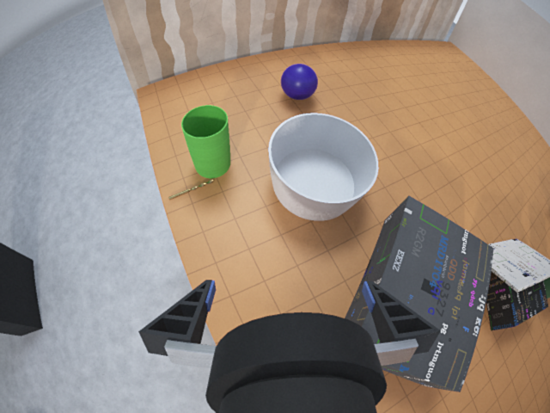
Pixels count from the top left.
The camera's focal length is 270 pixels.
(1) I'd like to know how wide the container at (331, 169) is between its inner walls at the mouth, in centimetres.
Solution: 11.6 centimeters
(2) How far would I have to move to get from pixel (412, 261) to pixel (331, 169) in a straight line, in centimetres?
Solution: 16.0 centimeters
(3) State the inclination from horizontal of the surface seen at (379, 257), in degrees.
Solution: 90 deg
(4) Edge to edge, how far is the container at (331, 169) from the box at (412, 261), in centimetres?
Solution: 3.9 centimeters
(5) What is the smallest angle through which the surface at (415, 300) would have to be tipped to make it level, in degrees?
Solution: 0 deg
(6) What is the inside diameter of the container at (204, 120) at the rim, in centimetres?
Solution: 4.7 centimeters
